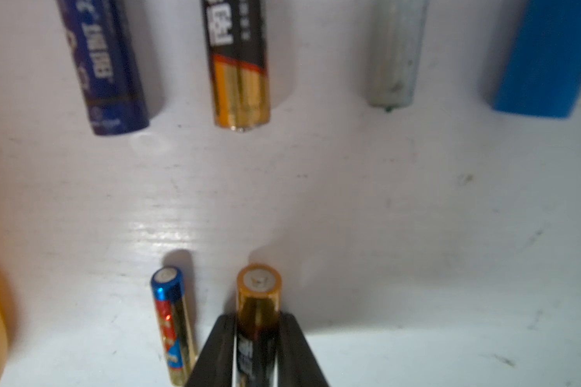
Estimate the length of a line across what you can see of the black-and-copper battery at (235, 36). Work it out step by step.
Actual span ≈ 1.2 cm
Edges: (206, 40), (264, 34)
Apparent span = √((264 - 206)² + (40 - 34)²) = 58 px
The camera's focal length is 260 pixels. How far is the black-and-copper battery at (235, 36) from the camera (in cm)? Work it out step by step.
Distance = focal length × actual span / apparent span = 260 × 1.2 / 58 = 5.4 cm
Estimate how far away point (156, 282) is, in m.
0.081
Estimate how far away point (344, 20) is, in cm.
6.2
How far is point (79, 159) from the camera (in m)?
0.075
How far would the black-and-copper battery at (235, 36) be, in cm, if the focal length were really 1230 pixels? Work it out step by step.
Distance = focal length × actual span / apparent span = 1230 × 1.2 / 58 = 25.4 cm
